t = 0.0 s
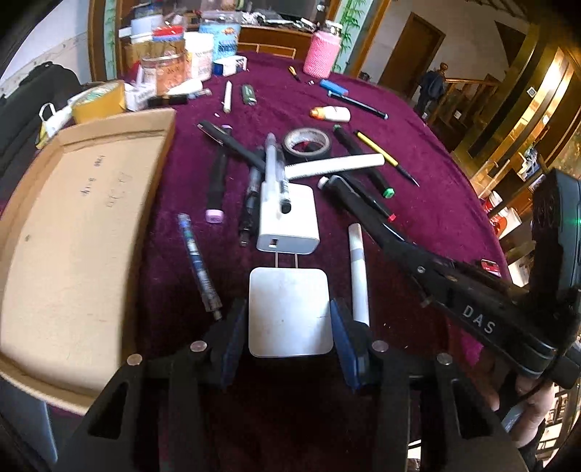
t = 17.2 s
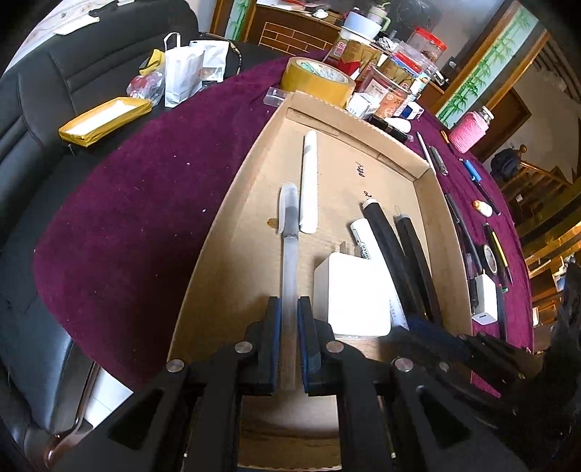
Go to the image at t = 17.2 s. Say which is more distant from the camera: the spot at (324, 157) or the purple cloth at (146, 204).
The spot at (324, 157) sits farther back.
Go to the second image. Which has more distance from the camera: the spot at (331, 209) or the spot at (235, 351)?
Farther: the spot at (331, 209)
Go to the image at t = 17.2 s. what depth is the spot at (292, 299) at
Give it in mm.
The camera is 132 mm from the spot at (292, 299).
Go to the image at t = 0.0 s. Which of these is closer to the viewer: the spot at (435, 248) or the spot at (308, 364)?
The spot at (308, 364), it seems.
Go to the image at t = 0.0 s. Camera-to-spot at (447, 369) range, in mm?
It's 56 mm away.
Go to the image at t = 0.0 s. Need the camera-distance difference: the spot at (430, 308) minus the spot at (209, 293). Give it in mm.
About 43 mm further away.
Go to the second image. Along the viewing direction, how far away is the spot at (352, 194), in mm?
Close to 206 mm.
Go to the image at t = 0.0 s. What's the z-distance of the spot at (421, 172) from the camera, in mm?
The spot at (421, 172) sits about 338 mm away.
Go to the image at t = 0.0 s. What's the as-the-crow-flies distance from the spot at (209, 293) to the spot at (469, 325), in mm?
They're about 162 mm apart.
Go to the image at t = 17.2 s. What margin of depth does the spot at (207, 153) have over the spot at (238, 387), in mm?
Roughly 114 mm.
